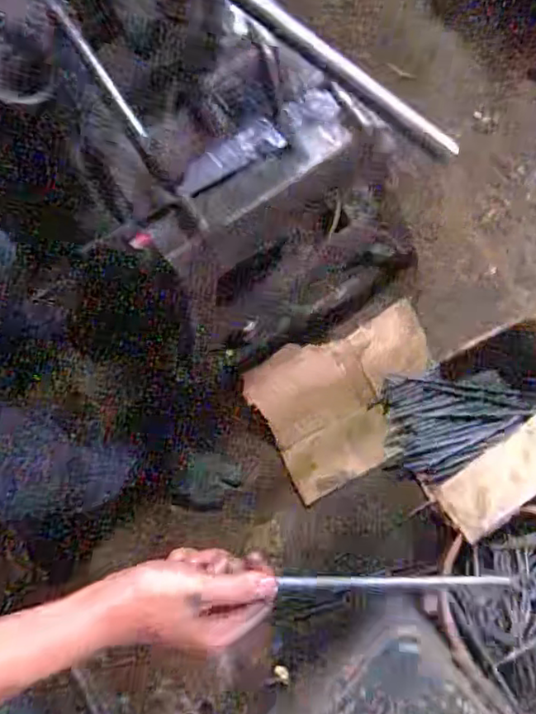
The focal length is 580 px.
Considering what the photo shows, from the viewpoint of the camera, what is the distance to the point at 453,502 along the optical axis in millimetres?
1130

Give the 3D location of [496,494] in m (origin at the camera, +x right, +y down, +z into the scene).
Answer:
(0.435, 0.255, 1.103)

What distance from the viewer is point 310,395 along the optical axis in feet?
4.10

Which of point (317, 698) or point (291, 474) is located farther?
point (291, 474)

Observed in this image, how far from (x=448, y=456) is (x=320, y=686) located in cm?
47.7

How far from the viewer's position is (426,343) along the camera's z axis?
1186 mm

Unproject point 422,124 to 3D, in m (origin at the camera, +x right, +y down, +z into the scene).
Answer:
(0.106, -0.160, 0.370)

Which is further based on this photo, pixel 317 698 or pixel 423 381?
pixel 423 381

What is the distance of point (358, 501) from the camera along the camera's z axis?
1.18 m

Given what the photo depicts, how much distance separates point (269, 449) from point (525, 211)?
0.77 m

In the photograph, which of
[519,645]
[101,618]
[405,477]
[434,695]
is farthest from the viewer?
[405,477]

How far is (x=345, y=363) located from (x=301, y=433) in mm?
172

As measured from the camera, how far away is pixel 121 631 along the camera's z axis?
44.0 cm

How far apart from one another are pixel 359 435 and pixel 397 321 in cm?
24.7

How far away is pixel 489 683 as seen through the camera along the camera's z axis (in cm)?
94.9

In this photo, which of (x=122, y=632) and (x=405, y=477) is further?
(x=405, y=477)

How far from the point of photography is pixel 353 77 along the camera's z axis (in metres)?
0.38

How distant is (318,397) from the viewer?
1246mm

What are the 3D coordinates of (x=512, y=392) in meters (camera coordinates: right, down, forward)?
(0.488, 0.068, 1.129)

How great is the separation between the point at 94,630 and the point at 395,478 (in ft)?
2.74

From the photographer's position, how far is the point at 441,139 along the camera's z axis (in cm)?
37.0

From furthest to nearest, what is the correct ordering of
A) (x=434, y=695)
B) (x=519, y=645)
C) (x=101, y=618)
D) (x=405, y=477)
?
(x=405, y=477), (x=519, y=645), (x=434, y=695), (x=101, y=618)

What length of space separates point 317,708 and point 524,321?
72.5cm
